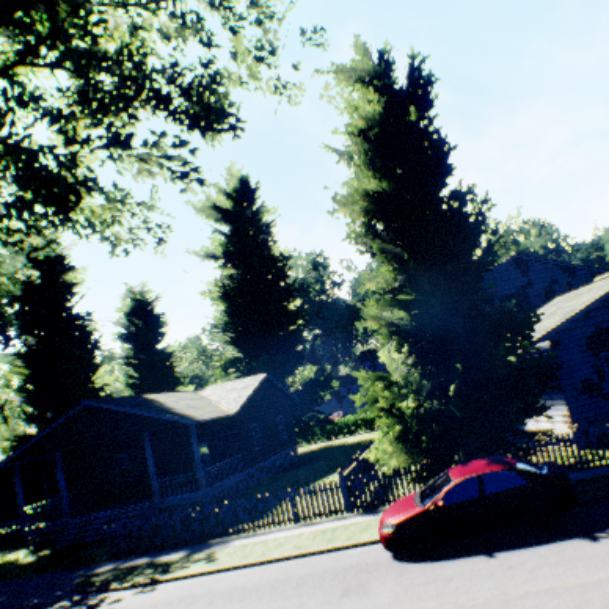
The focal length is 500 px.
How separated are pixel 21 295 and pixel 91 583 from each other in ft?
80.0

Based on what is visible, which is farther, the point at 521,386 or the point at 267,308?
the point at 267,308

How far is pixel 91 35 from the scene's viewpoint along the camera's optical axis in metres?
5.81

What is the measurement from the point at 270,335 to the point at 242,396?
12396 mm

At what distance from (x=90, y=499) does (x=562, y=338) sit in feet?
94.1

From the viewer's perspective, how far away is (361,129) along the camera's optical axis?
17.5m

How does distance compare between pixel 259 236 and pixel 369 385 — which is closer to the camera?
pixel 369 385

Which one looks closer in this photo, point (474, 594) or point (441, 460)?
point (474, 594)

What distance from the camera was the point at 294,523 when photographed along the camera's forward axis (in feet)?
57.8

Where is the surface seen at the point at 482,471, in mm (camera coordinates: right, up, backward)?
(4402, -4125, -11665)

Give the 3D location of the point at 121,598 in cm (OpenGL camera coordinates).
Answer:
(-504, -829, -1442)

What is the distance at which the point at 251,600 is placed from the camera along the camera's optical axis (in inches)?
455

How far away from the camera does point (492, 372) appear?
563 inches

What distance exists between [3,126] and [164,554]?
15.2 metres

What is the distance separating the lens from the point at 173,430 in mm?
31100

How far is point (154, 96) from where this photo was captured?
776cm

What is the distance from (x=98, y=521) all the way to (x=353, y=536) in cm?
1641

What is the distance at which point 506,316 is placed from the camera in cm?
1521

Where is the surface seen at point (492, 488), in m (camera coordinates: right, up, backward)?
(4.55, -4.47, -11.41)

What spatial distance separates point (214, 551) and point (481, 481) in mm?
9545

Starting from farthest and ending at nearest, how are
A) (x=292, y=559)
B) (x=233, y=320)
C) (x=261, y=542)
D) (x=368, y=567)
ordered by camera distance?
(x=233, y=320), (x=261, y=542), (x=292, y=559), (x=368, y=567)

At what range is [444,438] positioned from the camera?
15.1 meters

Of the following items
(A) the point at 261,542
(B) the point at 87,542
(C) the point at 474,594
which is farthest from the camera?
(B) the point at 87,542
